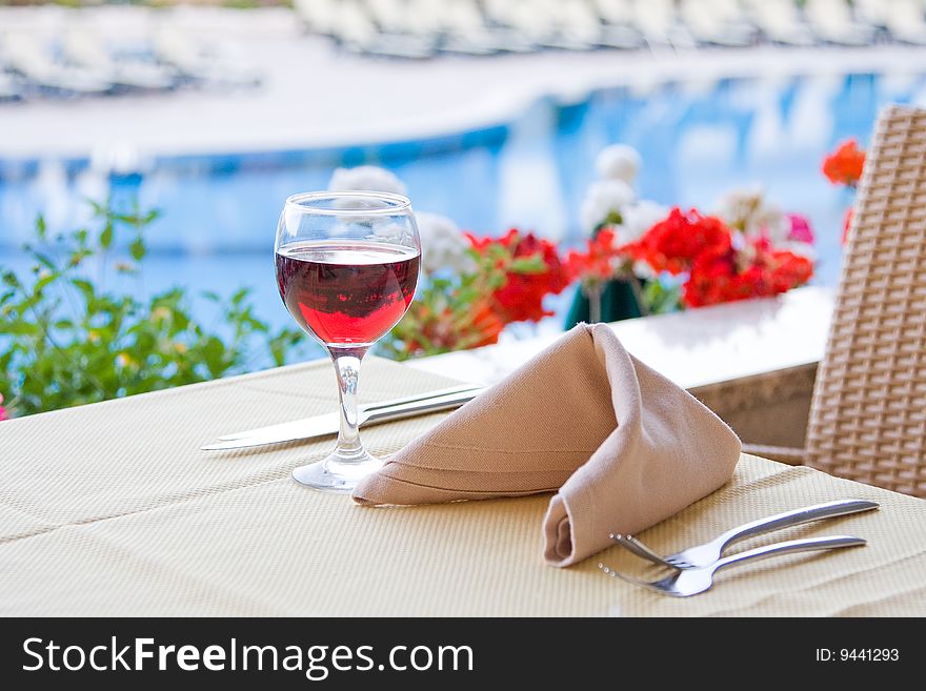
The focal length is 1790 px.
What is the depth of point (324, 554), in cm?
84.3
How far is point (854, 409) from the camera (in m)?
1.39
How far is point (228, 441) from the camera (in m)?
1.00
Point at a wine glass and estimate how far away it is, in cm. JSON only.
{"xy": [346, 297], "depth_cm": 91.2}
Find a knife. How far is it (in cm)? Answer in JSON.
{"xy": [334, 420], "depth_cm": 104.1}
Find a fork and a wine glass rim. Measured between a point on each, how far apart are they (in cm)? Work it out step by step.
Fork: at (742, 533), depth ≈ 85.6 cm
Wine glass rim: at (355, 195), depth ≈ 95.2 cm
Difference in the image plane ≈ 25.5 cm
Depth difference = 95.2 - 85.6 = 9.6 cm
Straight-line distance = √(difference in the image plane² + depth difference²) = √(25.5² + 9.6²) = 27.2 cm
